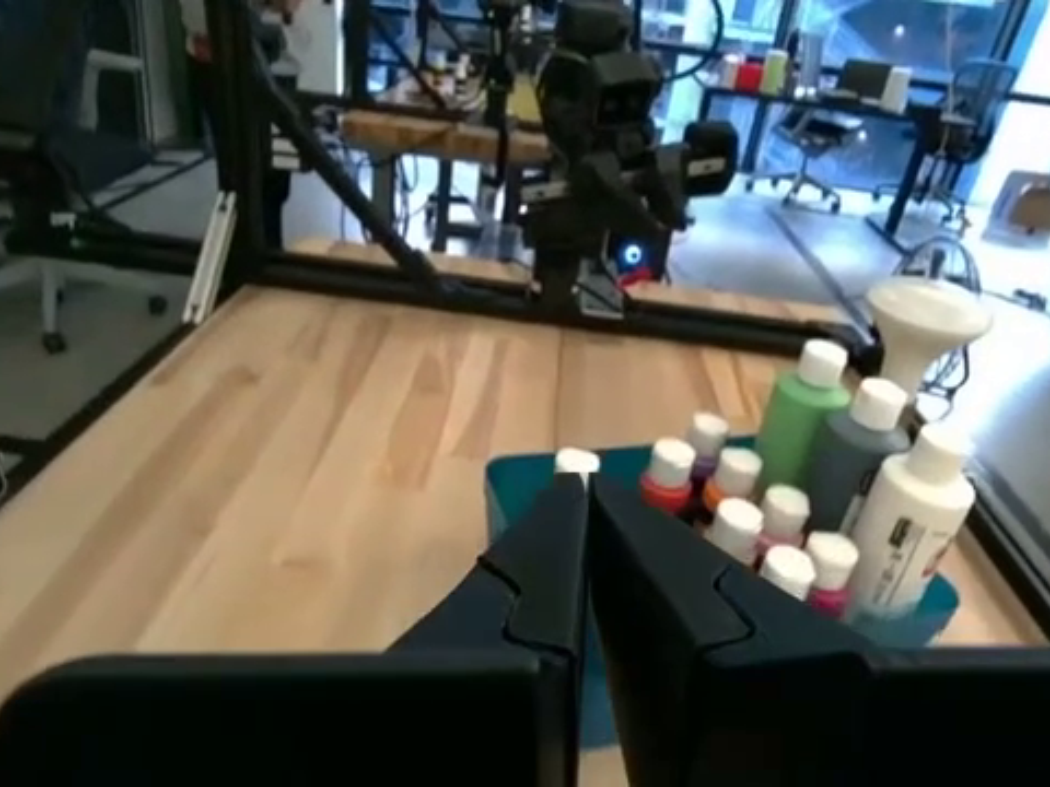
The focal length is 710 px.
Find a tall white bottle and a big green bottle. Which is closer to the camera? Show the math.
Tall white bottle: at (922, 492), depth ≈ 38.1 cm
Big green bottle: at (810, 394), depth ≈ 46.1 cm
Depths: 38.1 < 46.1
Closer: tall white bottle
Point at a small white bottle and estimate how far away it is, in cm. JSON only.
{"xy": [795, 560], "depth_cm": 37.4}
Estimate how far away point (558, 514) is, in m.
0.088
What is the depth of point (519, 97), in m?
1.770
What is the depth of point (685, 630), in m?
0.062
